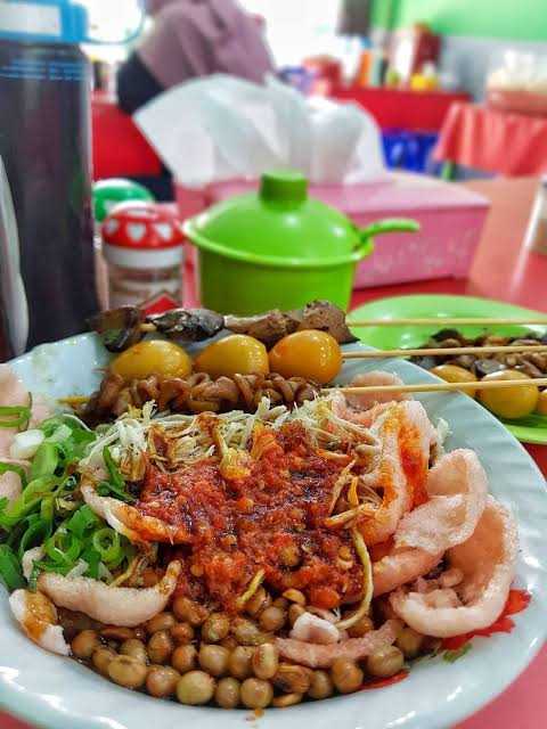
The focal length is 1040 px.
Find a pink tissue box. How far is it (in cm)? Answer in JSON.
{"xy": [401, 201], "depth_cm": 67.5}
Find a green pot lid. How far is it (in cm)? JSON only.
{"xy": [278, 223], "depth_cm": 53.9}
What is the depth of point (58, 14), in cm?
45.3
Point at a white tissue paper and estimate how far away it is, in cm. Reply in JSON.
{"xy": [260, 132], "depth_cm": 68.5}
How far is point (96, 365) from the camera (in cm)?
47.9
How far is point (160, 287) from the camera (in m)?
0.556
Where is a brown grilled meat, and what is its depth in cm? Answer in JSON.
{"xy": [197, 393], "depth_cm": 45.4}
